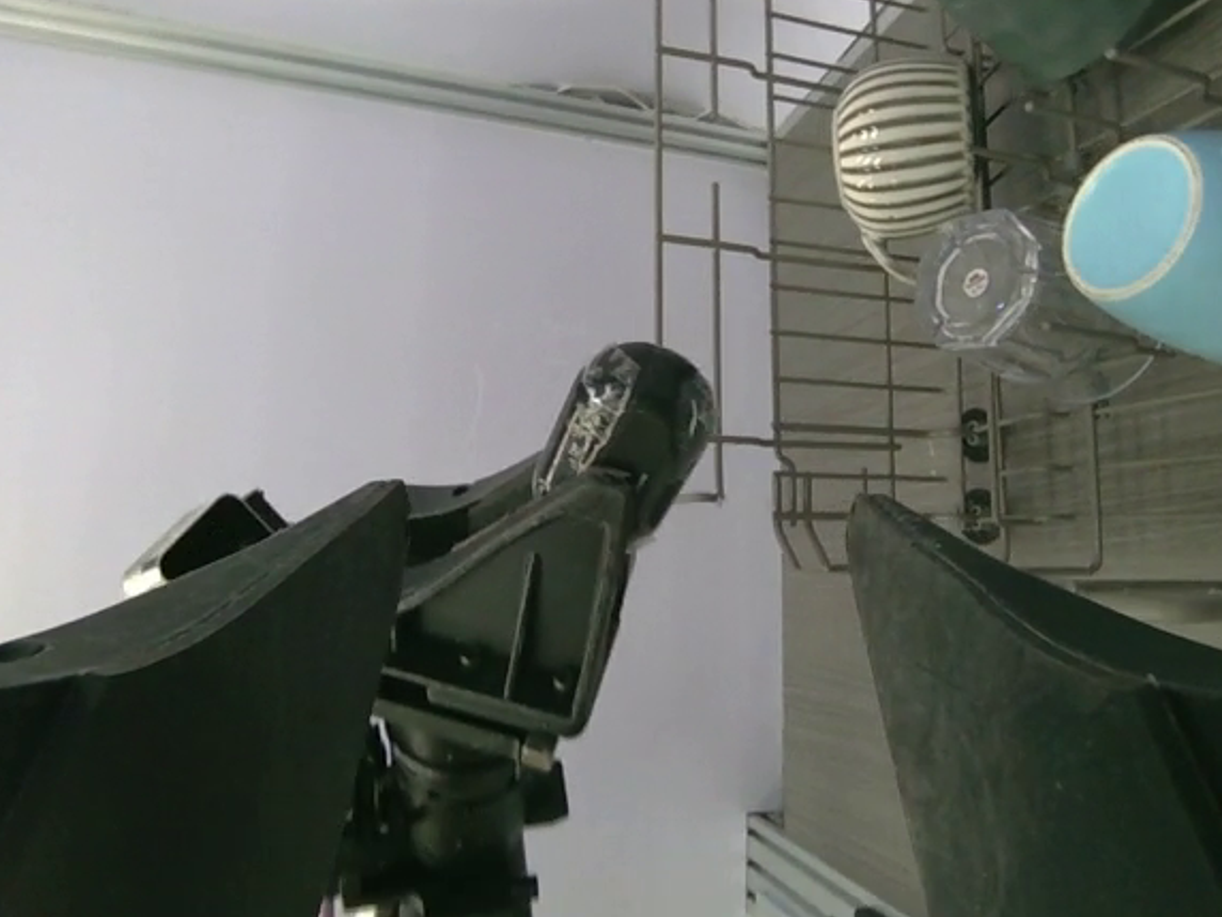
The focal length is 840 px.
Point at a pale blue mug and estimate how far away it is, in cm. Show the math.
Location: (1195, 225)
Endpoints: (1191, 131), (1191, 351)
Span in pixels = 351 − 131 = 220 px
Real span ≈ 7.4 cm
Distance = focal length × real span / span in pixels = 840 × 7.4 / 220 = 28.3 cm
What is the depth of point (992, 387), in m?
0.524
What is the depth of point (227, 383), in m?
0.756
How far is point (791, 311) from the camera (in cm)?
83.3
